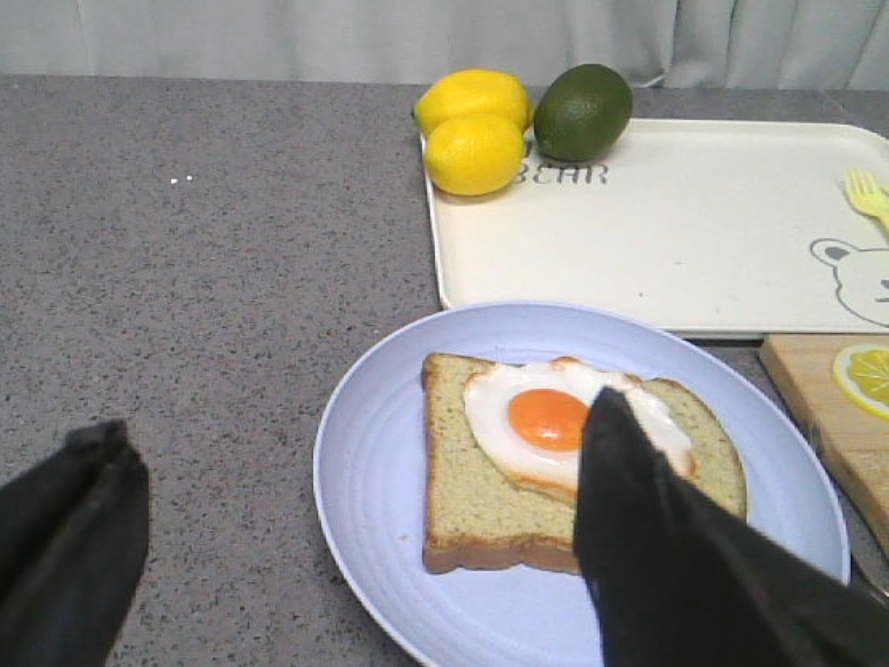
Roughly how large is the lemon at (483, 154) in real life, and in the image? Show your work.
Actual size: about 7.0 cm
Opposite edges: (424, 154), (523, 154)
Size in pixels = 523 - 424 = 99 px
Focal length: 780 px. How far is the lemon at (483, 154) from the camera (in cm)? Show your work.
Depth = focal length * actual size / size in pixels = 780 * 7.0 / 99 = 55.2 cm
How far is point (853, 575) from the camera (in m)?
0.34
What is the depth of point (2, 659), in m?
0.07
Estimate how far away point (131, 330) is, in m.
0.45
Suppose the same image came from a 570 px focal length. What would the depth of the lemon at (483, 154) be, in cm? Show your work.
Depth = focal length * actual size / size in pixels = 570 * 7.0 / 99 = 40.3 cm
